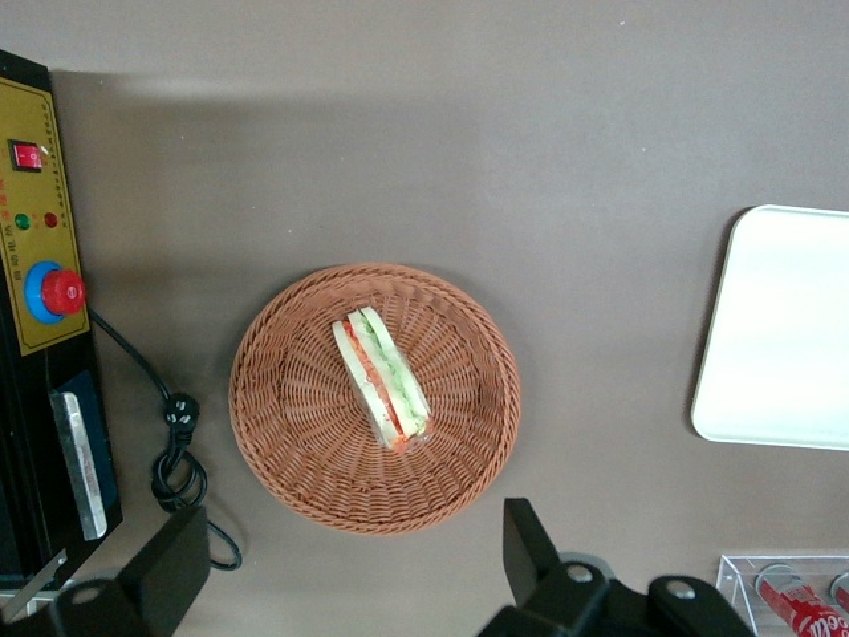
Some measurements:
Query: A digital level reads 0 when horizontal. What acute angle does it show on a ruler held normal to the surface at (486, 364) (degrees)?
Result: 28 deg
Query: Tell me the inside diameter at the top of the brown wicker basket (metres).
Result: 0.27 metres
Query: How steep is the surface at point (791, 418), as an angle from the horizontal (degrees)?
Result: 1 deg
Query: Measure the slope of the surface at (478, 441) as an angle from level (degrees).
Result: 57 deg
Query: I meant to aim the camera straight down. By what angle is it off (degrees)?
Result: 13 deg
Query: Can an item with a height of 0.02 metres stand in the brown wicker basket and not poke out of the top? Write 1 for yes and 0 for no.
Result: 1
